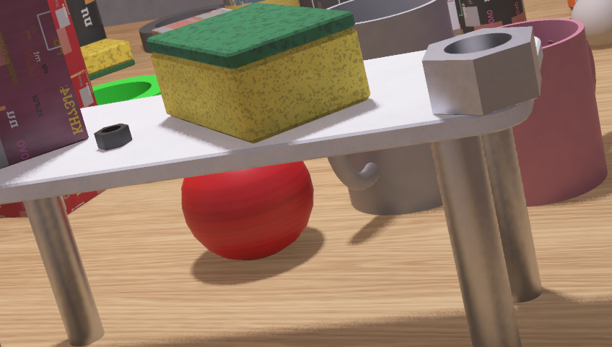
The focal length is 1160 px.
How far does the camera sit from the spot at pixel column 43, row 322?
A) 0.25 m
B) 0.64 m
C) 0.40 m
D) 0.15 m
=> B)
How far is the nut at pixel column 482, row 71 from me, looking through this camera?
A) 0.40 m
B) 1.45 m
C) 0.76 m
=> A)
Hey, which is nearer the camera, the spot at pixel column 421, row 147 or the sponge at pixel column 260, row 69?
A) the sponge at pixel column 260, row 69
B) the spot at pixel column 421, row 147
=> A)
Based on this photo, what's the distance between the nut at pixel column 482, row 71 and the sponge at pixel column 260, row 69?
A) 0.08 m
B) 0.04 m
=> A)
I want to know how far the spot at pixel column 515, row 52 is from the camera.
A) 0.40 m
B) 0.24 m
=> A)
Give the depth of the spot at pixel column 210, row 71 relative to the camera.
A) 0.44 m
B) 0.25 m
C) 0.78 m
=> A)
